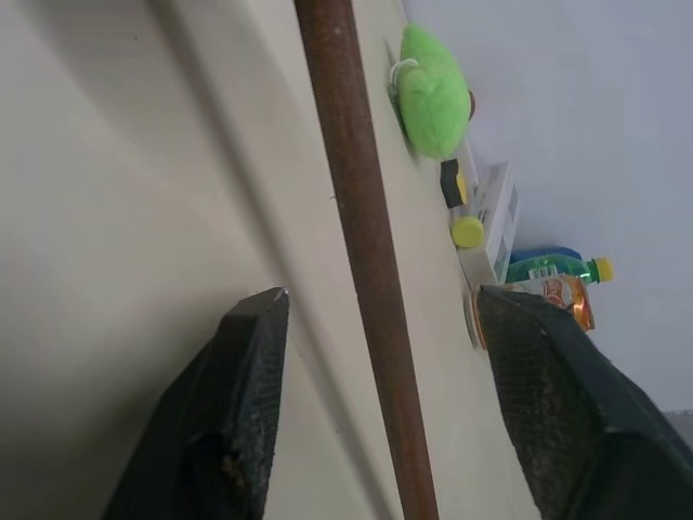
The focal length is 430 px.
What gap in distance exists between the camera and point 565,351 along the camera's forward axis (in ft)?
0.22

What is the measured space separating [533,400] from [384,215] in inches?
1.77

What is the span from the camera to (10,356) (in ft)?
0.20

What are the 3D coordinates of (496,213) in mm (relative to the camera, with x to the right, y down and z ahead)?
(177, -62, 507)

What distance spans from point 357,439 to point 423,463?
0.121ft

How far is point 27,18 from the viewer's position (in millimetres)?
75

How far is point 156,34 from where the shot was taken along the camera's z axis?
107 mm

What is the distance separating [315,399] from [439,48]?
0.30 m

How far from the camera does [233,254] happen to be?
0.11 metres

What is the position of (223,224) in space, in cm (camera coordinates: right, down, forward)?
(-3.3, -1.1, 11.4)

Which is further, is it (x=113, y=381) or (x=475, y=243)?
(x=475, y=243)

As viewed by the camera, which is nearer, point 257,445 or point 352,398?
point 257,445

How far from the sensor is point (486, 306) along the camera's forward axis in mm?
105

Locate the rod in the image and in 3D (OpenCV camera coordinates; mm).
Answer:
(363,228), at (3, -8, 89)

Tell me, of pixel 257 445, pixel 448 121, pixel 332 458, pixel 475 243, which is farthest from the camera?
pixel 475 243

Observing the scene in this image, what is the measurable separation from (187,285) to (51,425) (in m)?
0.04

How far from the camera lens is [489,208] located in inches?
20.30

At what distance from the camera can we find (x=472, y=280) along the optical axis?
18.97 inches
